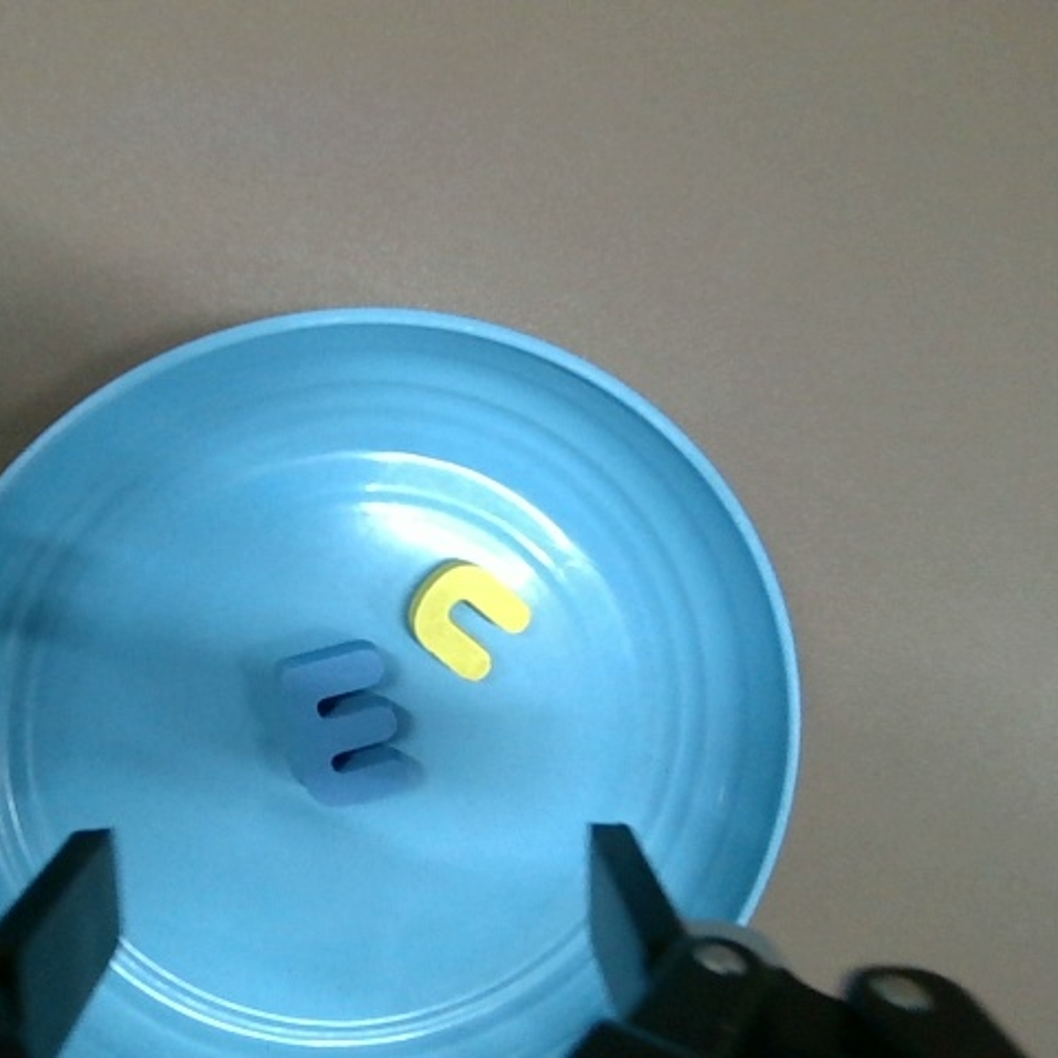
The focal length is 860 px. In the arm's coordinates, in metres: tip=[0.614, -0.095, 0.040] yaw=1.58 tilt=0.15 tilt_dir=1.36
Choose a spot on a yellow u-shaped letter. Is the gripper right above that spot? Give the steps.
Yellow u-shaped letter: at (441, 600)
Spot straight below the gripper: (340, 768)
Error right in the image ≈ 0.023 m
Error up in the image ≈ 0.039 m
Image right, in the arm's axes = (cos(yaw), sin(yaw)) = (cos(1.58), sin(1.58)) = (-0.009, 1.000)
Image up, in the arm's axes = (-sin(yaw), cos(yaw)) = (-1.000, -0.009)
Move = error right · image right + error up · image up = 0.023 · (-0.009, 1.000) + 0.039 · (-1.000, -0.009) = (-0.039, 0.023) m
Goal = tip + move = (0.614, -0.095) + (-0.039, 0.023) = (0.575, -0.072) m
Length of the move = √((-0.039)² + 0.023²) = 0.045 m
Lined up (within 0.02 m)? 0.045 ≥ 0.02, so no
